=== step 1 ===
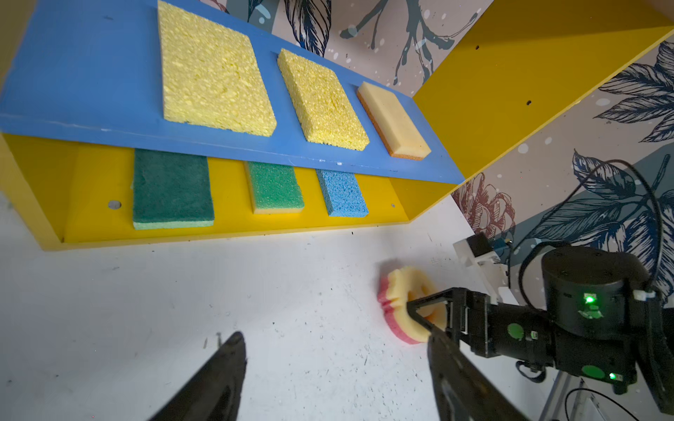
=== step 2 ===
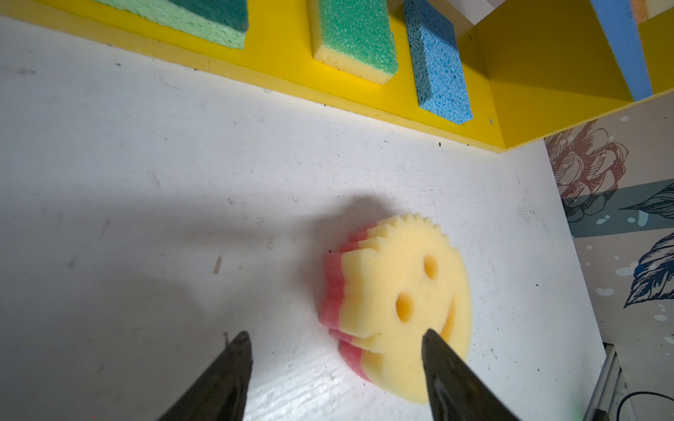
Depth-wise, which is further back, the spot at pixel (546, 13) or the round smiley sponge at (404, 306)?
the spot at pixel (546, 13)
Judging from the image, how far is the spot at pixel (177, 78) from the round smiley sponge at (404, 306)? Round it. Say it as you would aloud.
seventeen centimetres
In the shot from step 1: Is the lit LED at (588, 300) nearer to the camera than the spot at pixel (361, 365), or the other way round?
the lit LED at (588, 300)
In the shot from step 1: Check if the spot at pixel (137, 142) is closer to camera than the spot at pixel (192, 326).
yes
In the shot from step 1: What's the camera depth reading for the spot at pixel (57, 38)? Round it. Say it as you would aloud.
fifteen centimetres
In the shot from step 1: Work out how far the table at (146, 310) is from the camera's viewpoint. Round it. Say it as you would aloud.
twenty-two centimetres
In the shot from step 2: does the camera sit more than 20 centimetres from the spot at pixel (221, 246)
no
